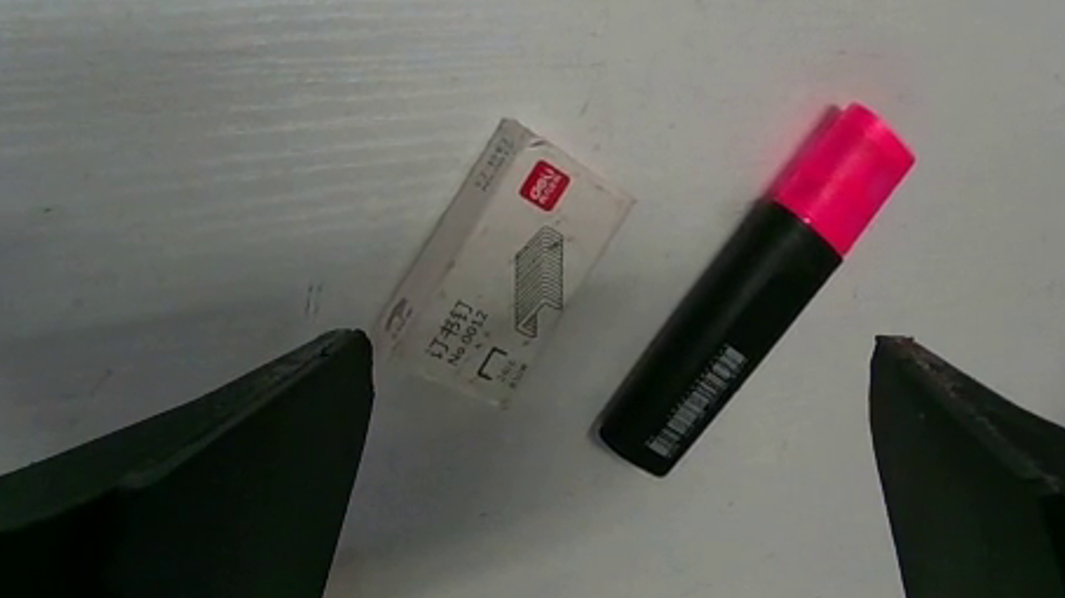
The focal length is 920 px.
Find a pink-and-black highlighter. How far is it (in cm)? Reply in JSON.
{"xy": [803, 228], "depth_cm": 22.6}
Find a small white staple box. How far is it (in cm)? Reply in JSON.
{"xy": [512, 252], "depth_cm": 18.8}
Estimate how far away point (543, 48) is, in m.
0.193
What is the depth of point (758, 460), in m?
0.267
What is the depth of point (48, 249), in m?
0.159
